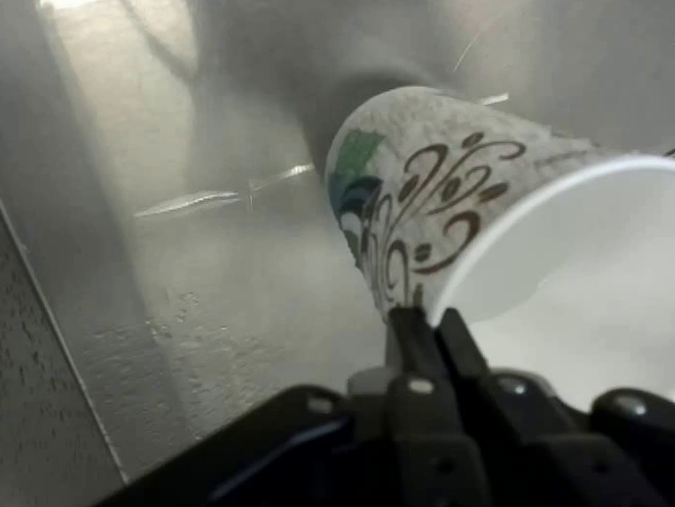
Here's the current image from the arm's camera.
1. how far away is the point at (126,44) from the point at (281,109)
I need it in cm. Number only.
5.9
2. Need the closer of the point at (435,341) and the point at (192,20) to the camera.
point at (435,341)
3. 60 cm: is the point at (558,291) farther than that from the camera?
no
